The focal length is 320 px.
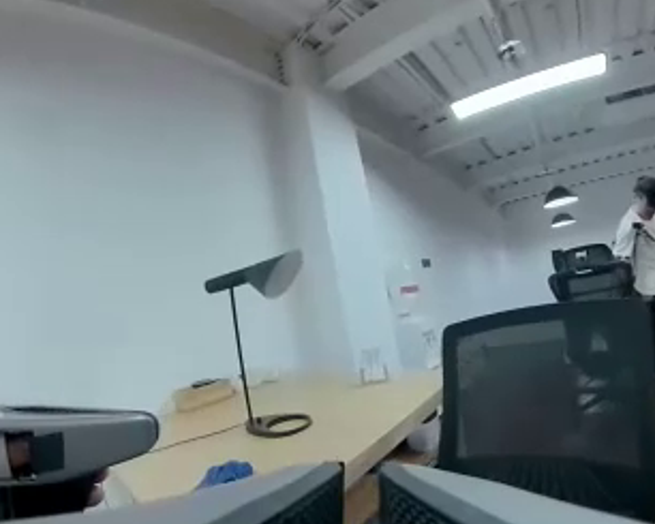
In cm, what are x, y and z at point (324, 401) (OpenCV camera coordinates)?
(-1.8, 47.0, 103.4)

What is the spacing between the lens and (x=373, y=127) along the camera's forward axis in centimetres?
299.9

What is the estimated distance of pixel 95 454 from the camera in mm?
135

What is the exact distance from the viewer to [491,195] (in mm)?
4861

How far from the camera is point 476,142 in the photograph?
13.218ft

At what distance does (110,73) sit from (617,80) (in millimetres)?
4091

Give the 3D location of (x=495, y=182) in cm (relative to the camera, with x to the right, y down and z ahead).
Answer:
(253.6, -127.8, 456.5)

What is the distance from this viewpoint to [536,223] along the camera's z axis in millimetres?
4421

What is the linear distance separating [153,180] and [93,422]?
1.57 m

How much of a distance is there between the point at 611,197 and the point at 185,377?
18.254ft

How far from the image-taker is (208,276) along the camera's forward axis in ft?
5.15

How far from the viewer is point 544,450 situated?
0.51 metres

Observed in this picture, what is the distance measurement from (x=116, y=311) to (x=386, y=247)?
216.5cm

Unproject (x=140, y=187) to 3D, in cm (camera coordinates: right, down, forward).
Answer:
(-85.6, -35.5, 141.0)

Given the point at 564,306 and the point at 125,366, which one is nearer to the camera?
the point at 564,306

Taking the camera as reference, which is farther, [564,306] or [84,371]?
[84,371]

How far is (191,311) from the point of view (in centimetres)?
145.7

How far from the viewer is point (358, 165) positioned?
7.556 ft

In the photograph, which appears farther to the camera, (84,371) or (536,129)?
(536,129)

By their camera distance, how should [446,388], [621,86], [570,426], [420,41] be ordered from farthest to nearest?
1. [621,86]
2. [420,41]
3. [446,388]
4. [570,426]

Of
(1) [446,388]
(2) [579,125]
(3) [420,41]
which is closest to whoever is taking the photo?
(1) [446,388]

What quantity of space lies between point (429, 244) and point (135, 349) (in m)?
3.02

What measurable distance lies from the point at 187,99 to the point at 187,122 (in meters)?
0.15
